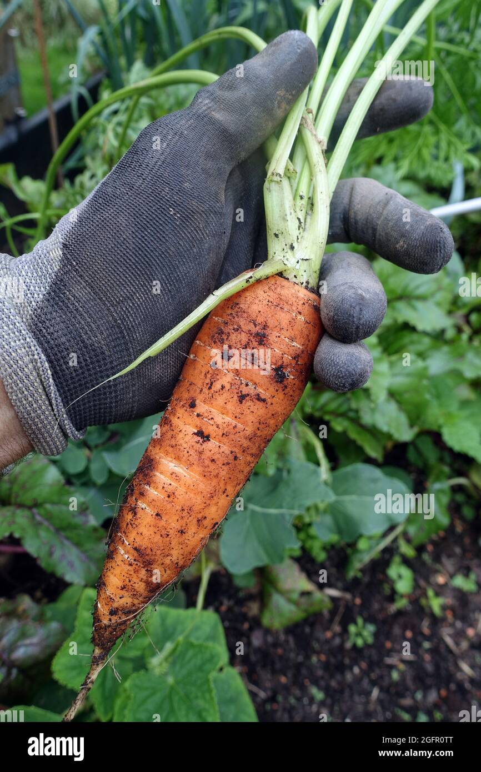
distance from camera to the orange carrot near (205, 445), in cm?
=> 24.3
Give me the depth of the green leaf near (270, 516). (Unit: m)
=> 0.319
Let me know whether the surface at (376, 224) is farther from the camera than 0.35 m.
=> Nope
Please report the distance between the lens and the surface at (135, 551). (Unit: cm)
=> 24.1
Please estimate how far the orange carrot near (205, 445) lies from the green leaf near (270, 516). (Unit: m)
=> 0.090
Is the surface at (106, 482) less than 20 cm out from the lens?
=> Nope
